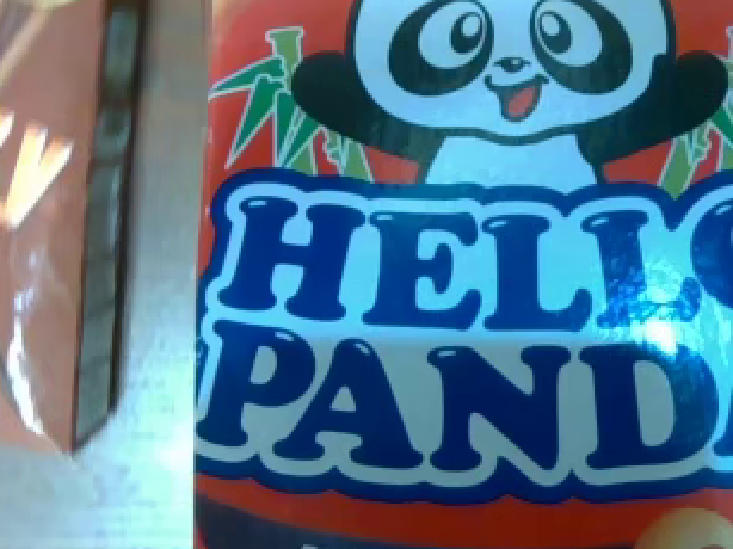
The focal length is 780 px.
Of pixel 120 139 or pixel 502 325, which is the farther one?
pixel 120 139

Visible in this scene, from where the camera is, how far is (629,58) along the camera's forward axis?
6.7 cm

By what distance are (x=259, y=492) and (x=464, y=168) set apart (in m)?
0.032

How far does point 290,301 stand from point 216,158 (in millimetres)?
16

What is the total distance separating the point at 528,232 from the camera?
0.211ft

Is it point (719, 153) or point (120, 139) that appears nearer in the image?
point (719, 153)

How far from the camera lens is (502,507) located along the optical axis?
5.9cm

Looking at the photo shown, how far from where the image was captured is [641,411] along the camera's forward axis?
5.9 cm

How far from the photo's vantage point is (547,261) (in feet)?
0.207

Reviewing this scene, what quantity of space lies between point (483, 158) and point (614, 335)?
0.019 metres

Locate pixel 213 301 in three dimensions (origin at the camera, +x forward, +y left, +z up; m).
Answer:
(0.069, 0.012, -0.002)

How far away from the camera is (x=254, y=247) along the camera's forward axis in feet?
0.227

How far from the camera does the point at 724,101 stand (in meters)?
0.066

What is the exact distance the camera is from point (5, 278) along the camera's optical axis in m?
0.223

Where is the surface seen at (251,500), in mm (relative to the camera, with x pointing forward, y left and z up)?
(64, 9, -18)

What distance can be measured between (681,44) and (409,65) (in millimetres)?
25

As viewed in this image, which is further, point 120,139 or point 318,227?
point 120,139

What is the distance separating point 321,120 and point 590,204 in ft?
0.082

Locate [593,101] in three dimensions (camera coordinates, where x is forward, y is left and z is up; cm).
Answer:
(6.7, -2.0, 1.5)

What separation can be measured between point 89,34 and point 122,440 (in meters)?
0.123

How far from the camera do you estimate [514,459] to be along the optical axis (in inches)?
2.35
